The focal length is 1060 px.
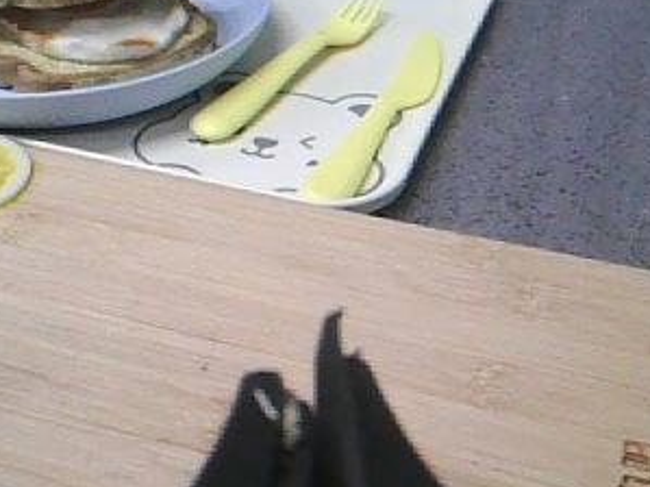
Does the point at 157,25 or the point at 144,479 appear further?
the point at 157,25

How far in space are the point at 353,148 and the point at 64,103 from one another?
0.413 feet

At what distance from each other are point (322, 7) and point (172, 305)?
26.7 cm

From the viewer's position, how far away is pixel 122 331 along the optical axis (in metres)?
0.36

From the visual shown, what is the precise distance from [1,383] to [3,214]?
0.09 m

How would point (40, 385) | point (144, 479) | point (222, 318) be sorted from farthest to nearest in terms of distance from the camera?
1. point (222, 318)
2. point (40, 385)
3. point (144, 479)

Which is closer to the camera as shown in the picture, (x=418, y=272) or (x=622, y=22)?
(x=418, y=272)

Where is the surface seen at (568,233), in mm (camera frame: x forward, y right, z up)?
(428, 97, 4)

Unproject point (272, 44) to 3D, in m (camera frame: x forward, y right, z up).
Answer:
(0.547, -0.027, 0.104)

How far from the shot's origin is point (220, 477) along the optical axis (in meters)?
0.09

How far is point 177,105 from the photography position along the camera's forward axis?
1.645 ft

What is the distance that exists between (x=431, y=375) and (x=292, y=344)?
4.7cm

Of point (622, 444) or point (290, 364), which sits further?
point (290, 364)

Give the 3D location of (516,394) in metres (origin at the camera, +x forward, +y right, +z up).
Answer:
(0.339, 0.060, -0.047)

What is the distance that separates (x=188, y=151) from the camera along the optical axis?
0.47 m

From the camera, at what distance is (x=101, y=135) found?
47.9 centimetres

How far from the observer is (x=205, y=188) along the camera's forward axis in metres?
0.42

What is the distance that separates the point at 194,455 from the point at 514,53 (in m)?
0.31

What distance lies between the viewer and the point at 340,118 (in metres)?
0.49

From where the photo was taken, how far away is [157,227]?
40.6 centimetres

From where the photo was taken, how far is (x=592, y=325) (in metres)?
0.36

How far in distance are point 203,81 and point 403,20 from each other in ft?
0.46

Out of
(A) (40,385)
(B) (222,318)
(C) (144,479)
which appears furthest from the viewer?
(B) (222,318)
